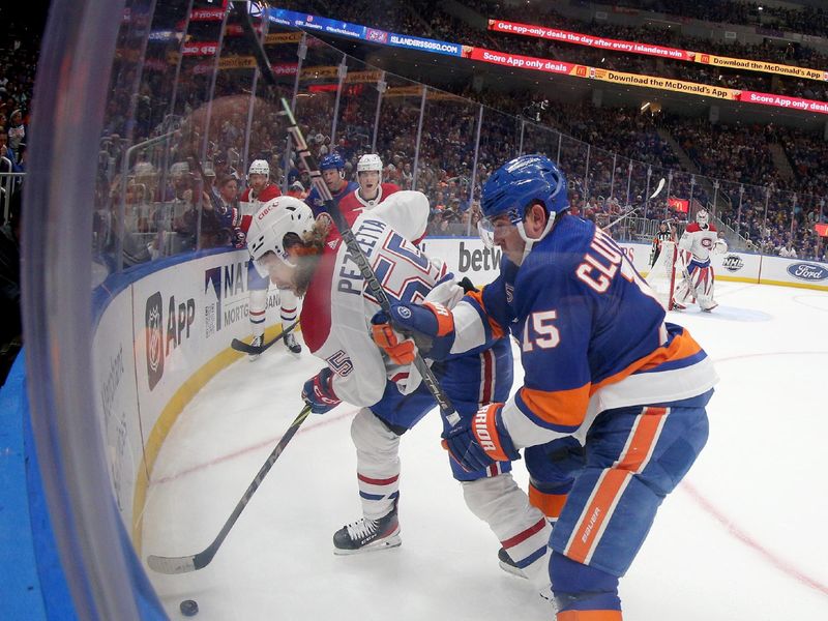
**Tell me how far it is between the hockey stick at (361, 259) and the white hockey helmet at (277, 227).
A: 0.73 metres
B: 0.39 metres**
B

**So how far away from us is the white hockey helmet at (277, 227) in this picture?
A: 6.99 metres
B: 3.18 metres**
B

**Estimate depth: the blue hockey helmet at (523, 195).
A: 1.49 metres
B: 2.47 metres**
B

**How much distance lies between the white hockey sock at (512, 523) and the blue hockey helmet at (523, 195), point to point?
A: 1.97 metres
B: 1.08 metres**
B

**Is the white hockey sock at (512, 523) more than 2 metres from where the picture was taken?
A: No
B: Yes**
B

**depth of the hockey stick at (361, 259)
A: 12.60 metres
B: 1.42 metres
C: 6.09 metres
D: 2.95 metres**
D

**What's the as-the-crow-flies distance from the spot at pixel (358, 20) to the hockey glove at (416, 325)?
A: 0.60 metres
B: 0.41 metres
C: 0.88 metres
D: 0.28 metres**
C

